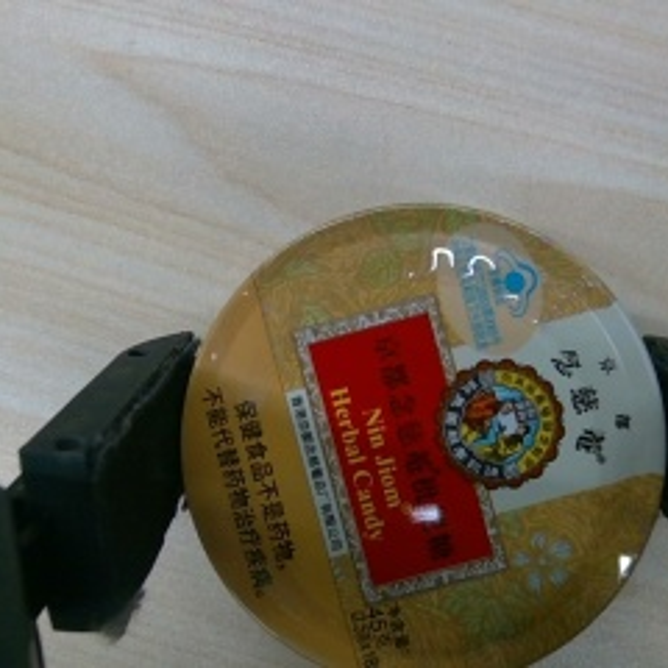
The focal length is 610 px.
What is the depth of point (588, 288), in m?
0.079
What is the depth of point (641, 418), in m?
0.079
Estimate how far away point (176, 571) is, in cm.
11.2
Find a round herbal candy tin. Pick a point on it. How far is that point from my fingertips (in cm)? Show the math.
Where the fingertips would meet: at (408, 368), depth ~ 11.2 cm
Round herbal candy tin: at (424, 424), depth ~ 7.7 cm
Ahead = object depth - fingertip depth = 7.7 - 11.2 = -3.5 cm
Right of the fingertips ~ -0.1 cm
Down from the fingertips ~ 0.5 cm
Total distance = sqrt(ahead**2 + right**2 + down**2) = sqrt((-3.5)**2 + (-0.1)**2 + 0.5**2) = 3.5 cm
